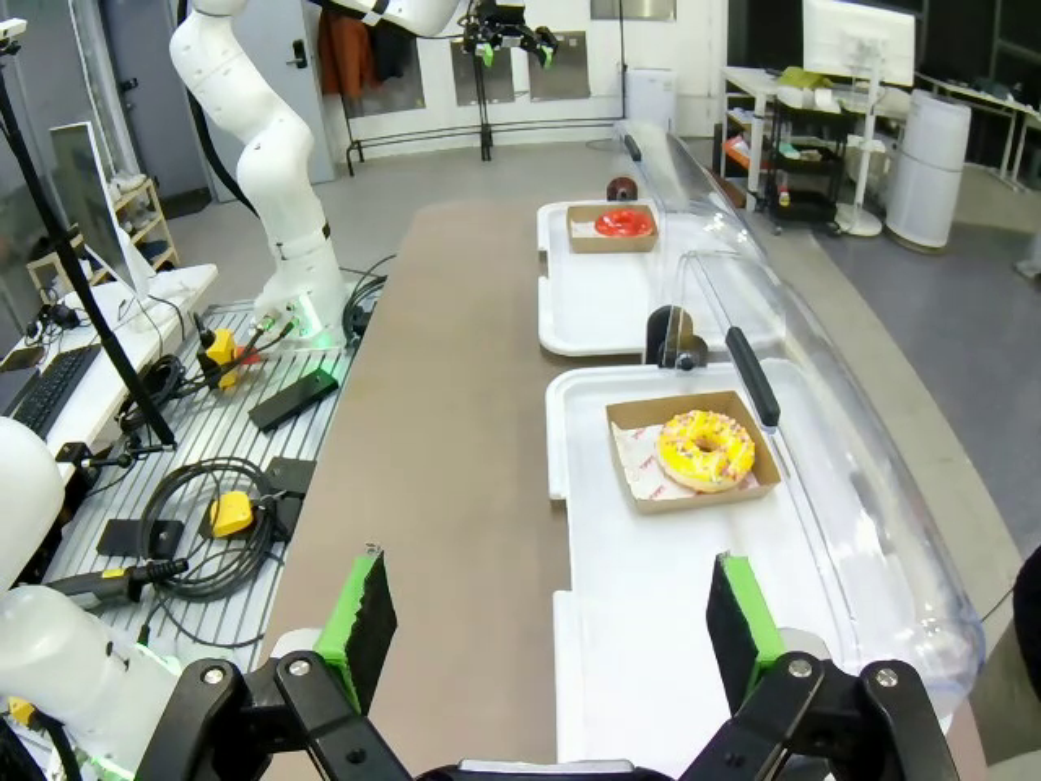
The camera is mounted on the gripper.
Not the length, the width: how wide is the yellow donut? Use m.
The yellow donut has a width of 0.092 m.
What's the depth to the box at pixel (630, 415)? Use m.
The box at pixel (630, 415) has a depth from the camera of 0.597 m.
